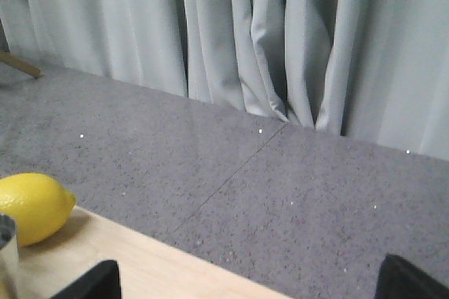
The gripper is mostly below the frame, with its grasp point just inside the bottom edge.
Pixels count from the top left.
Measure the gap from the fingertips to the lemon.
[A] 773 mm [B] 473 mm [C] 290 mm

[C] 290 mm

